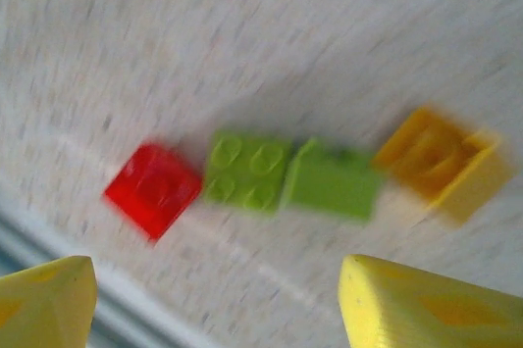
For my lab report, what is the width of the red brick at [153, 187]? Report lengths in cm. Approx. 3.6 cm
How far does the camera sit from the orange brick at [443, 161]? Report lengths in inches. Approx. 5.5 in
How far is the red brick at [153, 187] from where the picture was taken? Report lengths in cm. Approx. 16.1 cm
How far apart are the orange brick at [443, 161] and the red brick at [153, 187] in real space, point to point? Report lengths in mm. Approx. 112 mm
